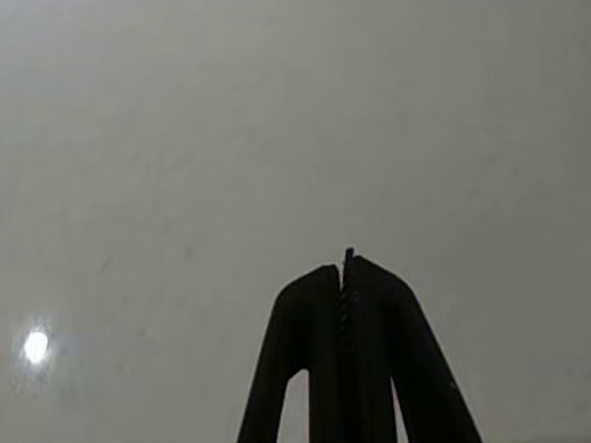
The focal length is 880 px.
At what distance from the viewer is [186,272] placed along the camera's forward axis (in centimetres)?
36.6

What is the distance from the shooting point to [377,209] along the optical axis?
41.0 centimetres

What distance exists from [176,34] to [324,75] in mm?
90

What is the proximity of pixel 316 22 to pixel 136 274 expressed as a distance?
0.239 m

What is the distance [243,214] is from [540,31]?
258mm

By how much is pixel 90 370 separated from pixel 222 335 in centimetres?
5.3

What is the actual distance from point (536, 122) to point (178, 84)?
0.192 metres

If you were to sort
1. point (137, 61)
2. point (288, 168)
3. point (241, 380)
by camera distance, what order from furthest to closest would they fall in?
point (137, 61), point (288, 168), point (241, 380)

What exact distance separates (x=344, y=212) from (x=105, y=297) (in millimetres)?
119

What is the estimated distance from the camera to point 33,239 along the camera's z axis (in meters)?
0.374

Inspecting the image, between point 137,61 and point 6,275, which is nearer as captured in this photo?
point 6,275

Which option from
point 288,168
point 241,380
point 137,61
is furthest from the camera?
point 137,61

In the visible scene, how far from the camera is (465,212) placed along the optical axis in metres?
0.415

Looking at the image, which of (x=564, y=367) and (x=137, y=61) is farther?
(x=137, y=61)

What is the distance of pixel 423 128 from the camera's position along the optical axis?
0.464 meters

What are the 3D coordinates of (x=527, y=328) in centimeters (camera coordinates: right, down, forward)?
(9.6, 4.5, 36.2)

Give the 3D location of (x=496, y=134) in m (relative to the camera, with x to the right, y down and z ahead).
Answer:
(0.105, -0.044, 0.466)

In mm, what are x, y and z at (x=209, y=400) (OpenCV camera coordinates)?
(-32, 65, 313)

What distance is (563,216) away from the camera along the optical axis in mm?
421

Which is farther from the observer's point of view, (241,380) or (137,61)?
(137,61)

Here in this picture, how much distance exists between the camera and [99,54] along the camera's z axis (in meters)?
0.489

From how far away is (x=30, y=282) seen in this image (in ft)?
1.161

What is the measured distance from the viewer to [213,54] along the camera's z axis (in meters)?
0.500
